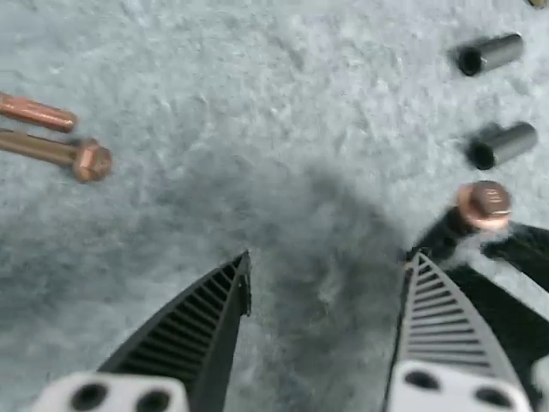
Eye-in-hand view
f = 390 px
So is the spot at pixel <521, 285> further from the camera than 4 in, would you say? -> yes
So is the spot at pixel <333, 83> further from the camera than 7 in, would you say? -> yes
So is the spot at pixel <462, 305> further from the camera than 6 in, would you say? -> no
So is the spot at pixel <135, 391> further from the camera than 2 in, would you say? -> yes
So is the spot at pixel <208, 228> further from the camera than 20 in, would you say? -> no
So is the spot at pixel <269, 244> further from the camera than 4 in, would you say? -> yes
